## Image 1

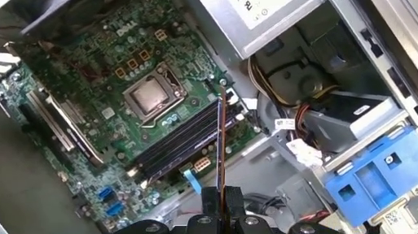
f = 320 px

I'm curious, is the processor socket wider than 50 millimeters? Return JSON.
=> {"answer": true}
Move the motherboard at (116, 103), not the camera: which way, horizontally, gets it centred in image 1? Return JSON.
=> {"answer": "right"}
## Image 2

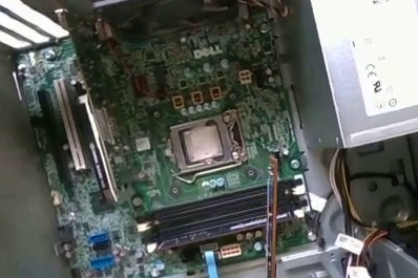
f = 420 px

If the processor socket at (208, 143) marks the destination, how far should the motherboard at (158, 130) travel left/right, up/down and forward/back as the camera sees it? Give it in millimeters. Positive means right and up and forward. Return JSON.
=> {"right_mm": 48, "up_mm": -12, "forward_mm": -4}
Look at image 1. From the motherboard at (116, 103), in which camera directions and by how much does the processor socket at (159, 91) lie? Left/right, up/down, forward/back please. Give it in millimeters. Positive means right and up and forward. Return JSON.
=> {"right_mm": 54, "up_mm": 15, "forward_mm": -6}
